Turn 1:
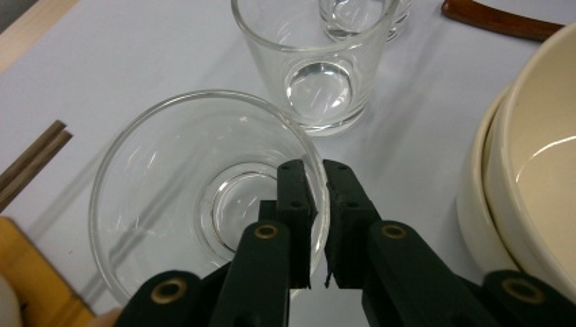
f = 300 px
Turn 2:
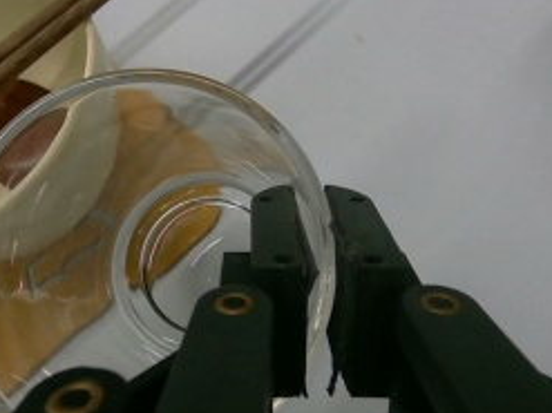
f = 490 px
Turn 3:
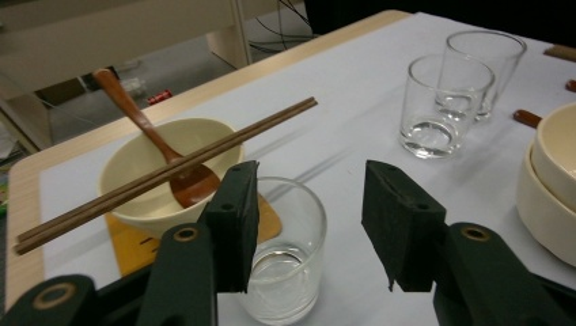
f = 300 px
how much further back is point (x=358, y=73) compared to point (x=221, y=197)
37.3 centimeters

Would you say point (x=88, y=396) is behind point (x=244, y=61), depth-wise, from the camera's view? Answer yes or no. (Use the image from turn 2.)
no

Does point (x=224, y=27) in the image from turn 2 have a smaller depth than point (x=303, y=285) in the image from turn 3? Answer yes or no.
no

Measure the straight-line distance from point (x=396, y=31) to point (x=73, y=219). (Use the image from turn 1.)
26.2 centimeters

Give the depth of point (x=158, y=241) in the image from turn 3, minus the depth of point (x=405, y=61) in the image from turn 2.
5.2 centimeters

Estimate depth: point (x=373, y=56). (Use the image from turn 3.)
49.0 centimeters

